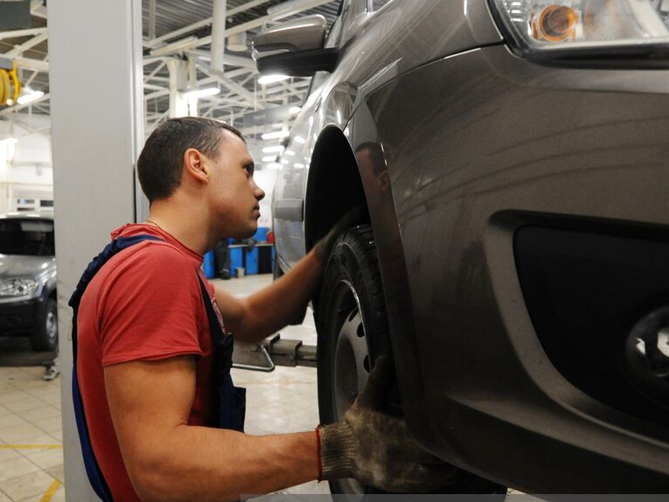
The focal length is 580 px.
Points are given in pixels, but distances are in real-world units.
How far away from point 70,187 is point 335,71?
0.72m

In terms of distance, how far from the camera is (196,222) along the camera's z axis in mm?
1191

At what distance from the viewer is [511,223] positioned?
755 mm

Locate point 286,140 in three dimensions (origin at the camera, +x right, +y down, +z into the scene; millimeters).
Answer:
(-185, -399, 2143)

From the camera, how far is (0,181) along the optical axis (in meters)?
17.1

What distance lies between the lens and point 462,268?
2.59ft

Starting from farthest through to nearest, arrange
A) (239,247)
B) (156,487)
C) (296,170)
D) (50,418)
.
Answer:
(239,247) → (50,418) → (296,170) → (156,487)

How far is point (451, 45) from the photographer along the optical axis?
84cm

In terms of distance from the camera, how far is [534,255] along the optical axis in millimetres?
752

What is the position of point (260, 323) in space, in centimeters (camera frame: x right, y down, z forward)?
(-21, 20, 159)

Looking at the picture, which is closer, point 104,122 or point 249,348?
point 104,122

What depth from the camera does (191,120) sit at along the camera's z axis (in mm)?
1279

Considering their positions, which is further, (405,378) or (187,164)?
(187,164)

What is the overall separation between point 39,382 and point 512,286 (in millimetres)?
4308

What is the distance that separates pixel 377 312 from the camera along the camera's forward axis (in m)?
1.07

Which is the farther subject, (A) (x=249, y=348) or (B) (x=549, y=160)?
(A) (x=249, y=348)

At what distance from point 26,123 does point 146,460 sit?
20520mm

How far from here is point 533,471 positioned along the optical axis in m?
0.74

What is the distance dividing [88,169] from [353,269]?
0.72m

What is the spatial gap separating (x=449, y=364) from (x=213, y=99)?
15916 millimetres

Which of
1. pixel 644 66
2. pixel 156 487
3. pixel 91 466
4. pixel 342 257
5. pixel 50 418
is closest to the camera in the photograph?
pixel 644 66

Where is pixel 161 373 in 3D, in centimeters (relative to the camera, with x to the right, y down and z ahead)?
(-28, 20, 91)

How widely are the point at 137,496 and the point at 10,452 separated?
2346mm
